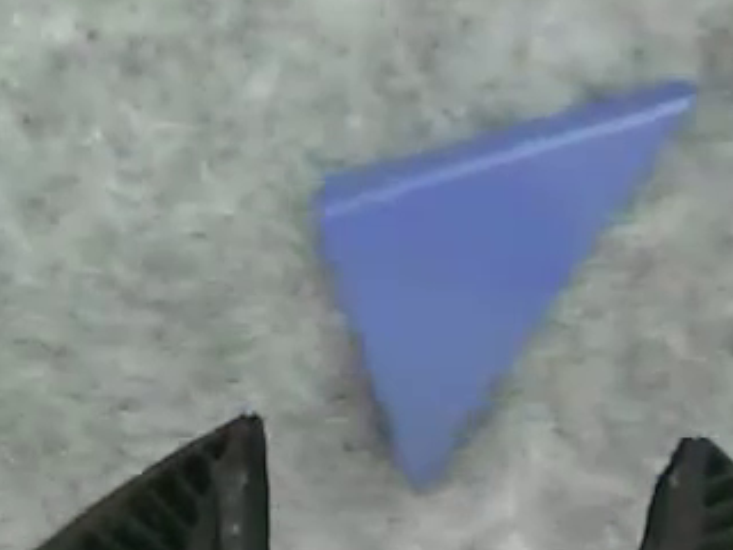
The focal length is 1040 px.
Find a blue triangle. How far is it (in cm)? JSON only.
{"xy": [486, 257], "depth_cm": 14.2}
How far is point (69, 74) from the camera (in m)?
0.13
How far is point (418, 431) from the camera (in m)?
0.15
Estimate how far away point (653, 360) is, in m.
0.16
